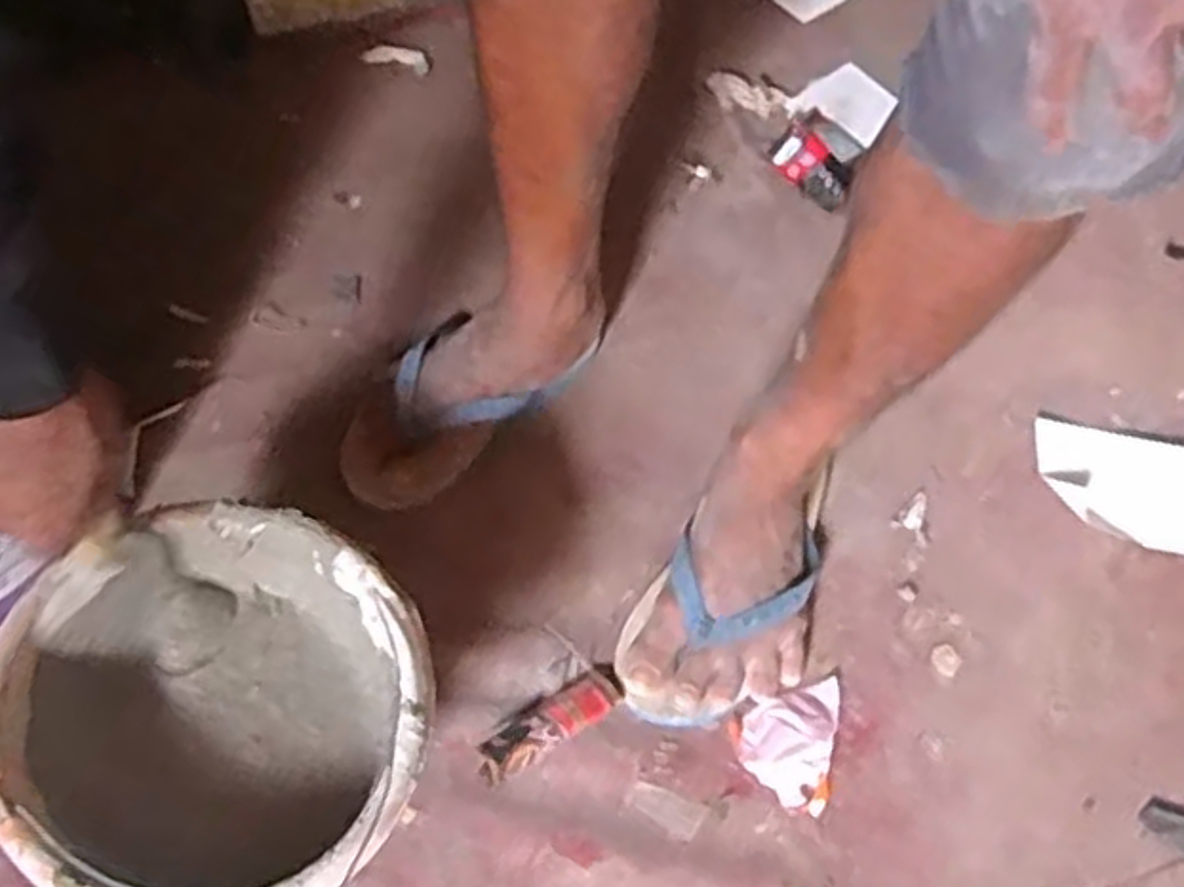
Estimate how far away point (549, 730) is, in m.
0.766
